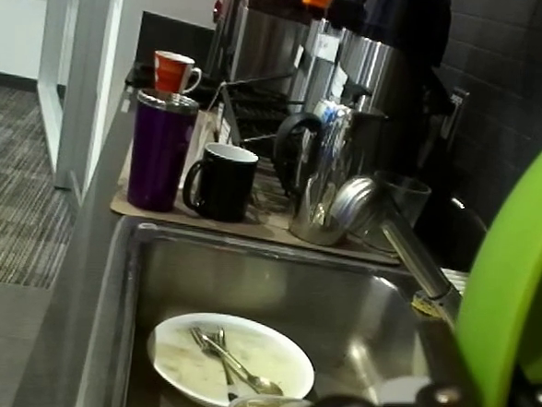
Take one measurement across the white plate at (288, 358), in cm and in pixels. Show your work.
Physical size ≈ 21.1 cm
Edges: (151, 361), (310, 361)
Size in the image = 310 − 151 = 159 px
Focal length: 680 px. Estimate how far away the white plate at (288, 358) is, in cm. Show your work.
Distance = focal length × physical size ÷ size in the image = 680 × 21.1 ÷ 159 = 90.2 cm
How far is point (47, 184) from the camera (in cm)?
349.4
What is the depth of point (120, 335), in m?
0.653
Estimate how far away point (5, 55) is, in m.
4.901
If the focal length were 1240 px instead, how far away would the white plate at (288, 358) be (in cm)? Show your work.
Distance = focal length × physical size ÷ size in the image = 1240 × 21.1 ÷ 159 = 164.6 cm
